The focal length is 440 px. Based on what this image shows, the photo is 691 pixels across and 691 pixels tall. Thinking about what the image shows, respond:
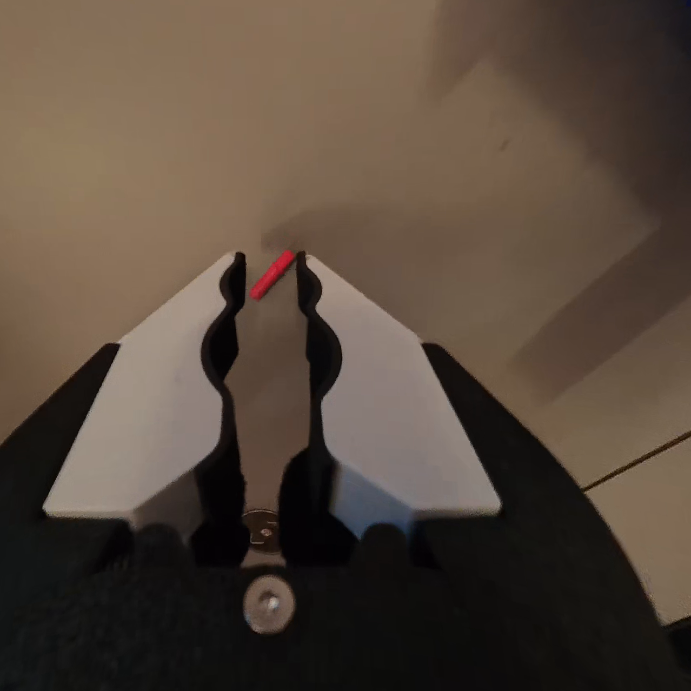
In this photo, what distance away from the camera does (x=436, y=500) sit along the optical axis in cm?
7.0

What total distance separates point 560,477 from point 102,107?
0.529ft

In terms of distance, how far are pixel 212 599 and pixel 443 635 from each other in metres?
0.026

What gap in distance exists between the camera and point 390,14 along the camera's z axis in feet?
0.394

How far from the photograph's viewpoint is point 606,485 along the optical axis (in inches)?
8.48

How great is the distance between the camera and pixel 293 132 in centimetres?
13.6

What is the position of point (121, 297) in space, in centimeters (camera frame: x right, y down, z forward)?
(-9.4, -2.1, 16.6)

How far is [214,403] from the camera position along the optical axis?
7.9cm

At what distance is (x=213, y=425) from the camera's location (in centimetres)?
7.5

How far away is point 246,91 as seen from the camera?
0.128 meters

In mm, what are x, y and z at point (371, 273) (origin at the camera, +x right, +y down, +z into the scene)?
(8, -28, 162)

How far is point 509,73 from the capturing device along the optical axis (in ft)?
0.425

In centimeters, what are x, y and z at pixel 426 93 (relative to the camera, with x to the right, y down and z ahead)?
(2.3, -7.8, 13.1)

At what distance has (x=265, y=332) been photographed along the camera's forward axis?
17.5cm
